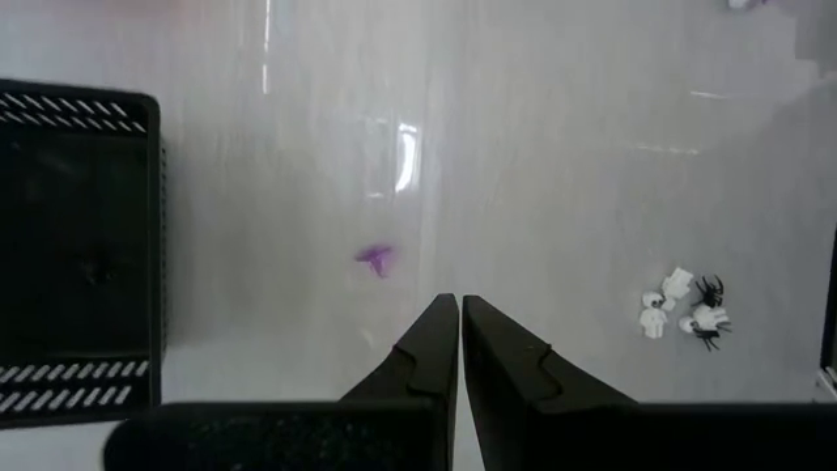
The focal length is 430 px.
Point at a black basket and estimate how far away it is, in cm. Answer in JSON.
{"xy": [83, 191], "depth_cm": 23.3}
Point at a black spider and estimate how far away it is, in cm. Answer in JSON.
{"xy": [710, 292], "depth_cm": 34.5}
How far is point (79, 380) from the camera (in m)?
0.222
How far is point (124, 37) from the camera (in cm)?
23.5
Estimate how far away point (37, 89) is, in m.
0.184
